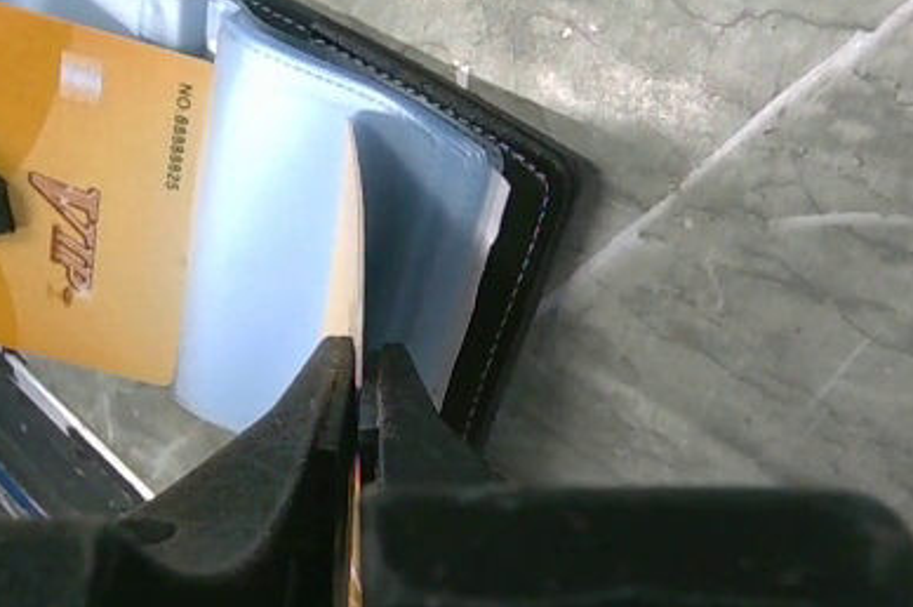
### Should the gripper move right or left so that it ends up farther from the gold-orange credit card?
right

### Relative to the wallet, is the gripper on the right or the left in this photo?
left

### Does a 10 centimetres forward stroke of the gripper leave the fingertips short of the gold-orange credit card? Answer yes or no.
No.

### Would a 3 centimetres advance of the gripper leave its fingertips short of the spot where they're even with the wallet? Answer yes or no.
No.

